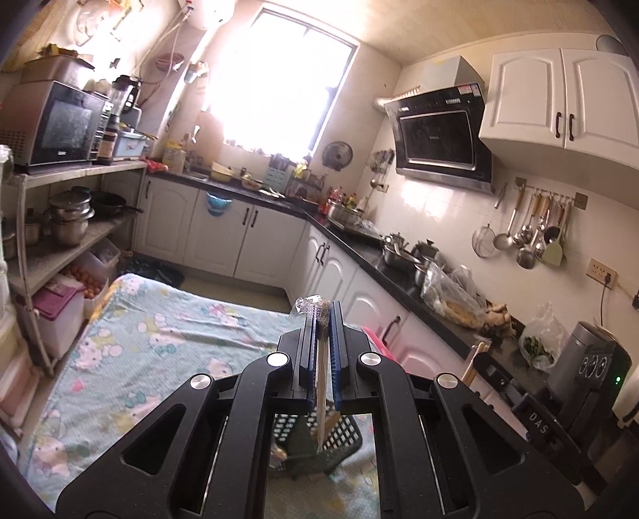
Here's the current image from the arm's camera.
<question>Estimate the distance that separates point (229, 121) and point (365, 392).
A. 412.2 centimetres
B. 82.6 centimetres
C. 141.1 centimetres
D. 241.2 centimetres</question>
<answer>D. 241.2 centimetres</answer>
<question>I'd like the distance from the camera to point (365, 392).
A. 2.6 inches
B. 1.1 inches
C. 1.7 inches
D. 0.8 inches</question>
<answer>A. 2.6 inches</answer>
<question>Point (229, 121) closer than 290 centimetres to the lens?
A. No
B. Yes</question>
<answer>B. Yes</answer>
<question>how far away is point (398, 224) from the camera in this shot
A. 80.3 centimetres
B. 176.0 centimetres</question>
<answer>B. 176.0 centimetres</answer>
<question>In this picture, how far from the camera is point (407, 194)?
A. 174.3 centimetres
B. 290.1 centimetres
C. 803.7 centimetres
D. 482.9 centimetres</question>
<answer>A. 174.3 centimetres</answer>
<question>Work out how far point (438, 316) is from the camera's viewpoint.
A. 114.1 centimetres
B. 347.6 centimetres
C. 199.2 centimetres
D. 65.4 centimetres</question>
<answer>D. 65.4 centimetres</answer>
